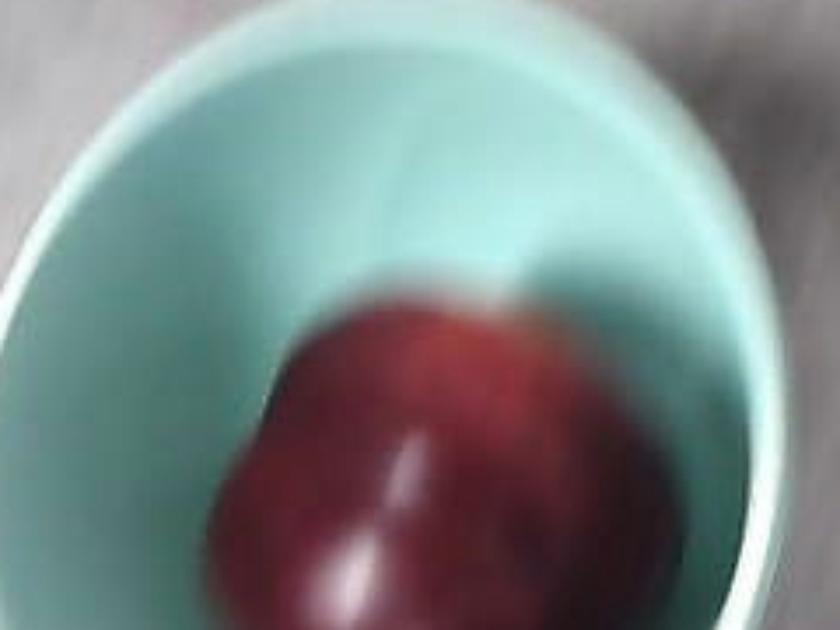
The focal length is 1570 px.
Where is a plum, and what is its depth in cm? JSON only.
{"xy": [442, 523], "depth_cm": 19.8}
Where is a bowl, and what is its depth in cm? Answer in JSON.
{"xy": [43, 390], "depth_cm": 22.5}
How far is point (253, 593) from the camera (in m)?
0.20
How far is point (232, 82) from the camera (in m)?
0.22
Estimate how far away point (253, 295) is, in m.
0.24
